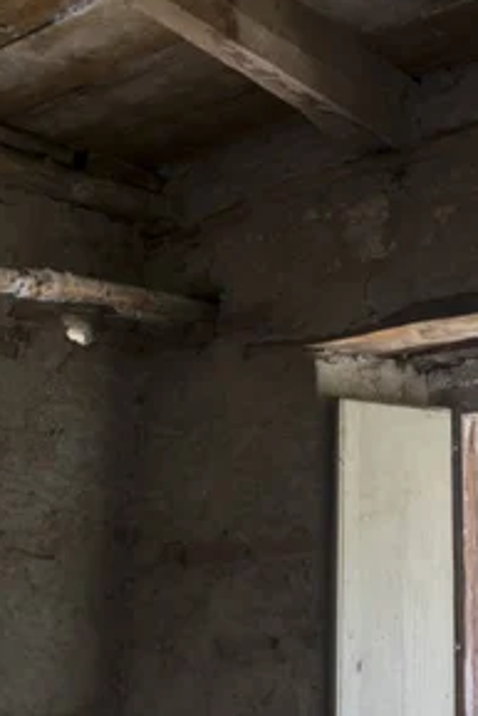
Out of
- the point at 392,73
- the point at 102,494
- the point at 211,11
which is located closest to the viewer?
the point at 211,11

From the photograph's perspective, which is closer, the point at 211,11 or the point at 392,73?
the point at 211,11

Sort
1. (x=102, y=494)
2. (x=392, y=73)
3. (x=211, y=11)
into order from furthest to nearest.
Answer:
1. (x=102, y=494)
2. (x=392, y=73)
3. (x=211, y=11)

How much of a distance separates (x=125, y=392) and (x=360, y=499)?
83 cm

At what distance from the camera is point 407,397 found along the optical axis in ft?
10.6

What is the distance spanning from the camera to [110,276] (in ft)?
11.6

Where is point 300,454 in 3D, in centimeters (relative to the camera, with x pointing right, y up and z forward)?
(15, -24, 310)

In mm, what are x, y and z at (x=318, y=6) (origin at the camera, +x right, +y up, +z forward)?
(171, 762, 2649)

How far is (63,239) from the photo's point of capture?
11.3 feet

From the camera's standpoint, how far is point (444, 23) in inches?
106

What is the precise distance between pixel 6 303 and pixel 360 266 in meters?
0.95

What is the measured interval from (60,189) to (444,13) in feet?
4.03

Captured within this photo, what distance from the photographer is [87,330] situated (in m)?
3.16

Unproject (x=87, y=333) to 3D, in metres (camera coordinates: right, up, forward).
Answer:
(-0.38, 0.06, 3.15)

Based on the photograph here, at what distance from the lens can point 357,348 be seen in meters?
3.12

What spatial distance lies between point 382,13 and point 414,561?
4.32 feet

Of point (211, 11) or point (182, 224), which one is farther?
point (182, 224)

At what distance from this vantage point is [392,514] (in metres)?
3.06

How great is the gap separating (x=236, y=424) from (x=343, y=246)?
56 centimetres

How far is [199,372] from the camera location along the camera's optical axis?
3.40m

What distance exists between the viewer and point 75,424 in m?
3.40

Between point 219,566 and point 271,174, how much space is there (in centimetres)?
103
